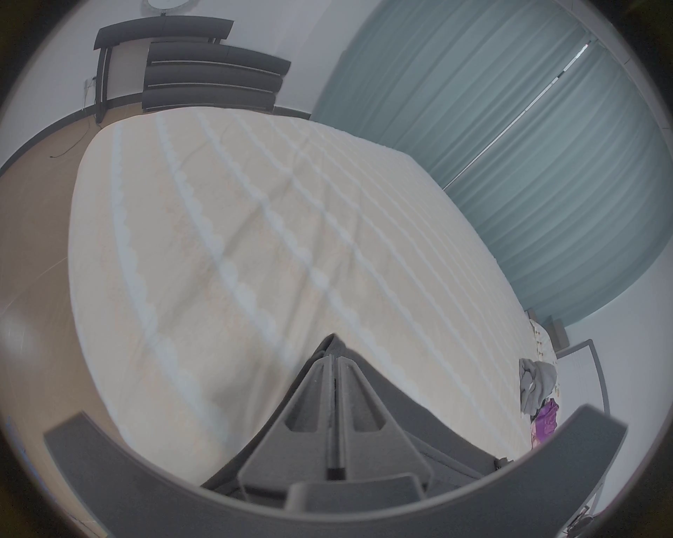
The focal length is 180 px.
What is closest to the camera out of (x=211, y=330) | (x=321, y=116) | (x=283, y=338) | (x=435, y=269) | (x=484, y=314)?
(x=211, y=330)

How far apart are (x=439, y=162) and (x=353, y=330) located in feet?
5.065

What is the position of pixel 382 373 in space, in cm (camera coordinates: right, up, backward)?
(5.0, -11.1, -17.4)

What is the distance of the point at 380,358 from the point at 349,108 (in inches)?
81.79

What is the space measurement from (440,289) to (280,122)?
0.516 meters

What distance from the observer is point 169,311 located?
10.7 cm

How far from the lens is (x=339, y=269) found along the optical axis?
0.215 metres

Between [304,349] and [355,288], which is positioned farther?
[355,288]

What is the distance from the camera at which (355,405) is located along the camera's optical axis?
0.060 metres

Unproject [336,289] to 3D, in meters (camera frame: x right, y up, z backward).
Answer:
(0.001, -0.023, -0.198)

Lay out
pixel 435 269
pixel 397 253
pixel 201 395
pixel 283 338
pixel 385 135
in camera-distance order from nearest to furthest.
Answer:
pixel 201 395 → pixel 283 338 → pixel 397 253 → pixel 435 269 → pixel 385 135

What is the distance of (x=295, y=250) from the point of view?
0.642ft

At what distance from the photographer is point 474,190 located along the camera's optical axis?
1096 millimetres

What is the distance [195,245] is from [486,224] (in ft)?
5.440

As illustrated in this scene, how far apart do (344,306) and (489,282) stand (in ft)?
2.263

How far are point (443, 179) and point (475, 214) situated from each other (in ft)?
1.224

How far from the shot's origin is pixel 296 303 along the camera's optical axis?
16.7cm

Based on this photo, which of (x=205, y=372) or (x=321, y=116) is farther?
(x=321, y=116)

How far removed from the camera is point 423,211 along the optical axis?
0.500 m

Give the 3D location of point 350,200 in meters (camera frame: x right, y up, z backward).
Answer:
(0.027, 0.121, -0.309)

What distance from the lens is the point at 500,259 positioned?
3.773ft

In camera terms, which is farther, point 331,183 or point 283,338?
point 331,183

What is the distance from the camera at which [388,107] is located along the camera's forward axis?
3.946 feet
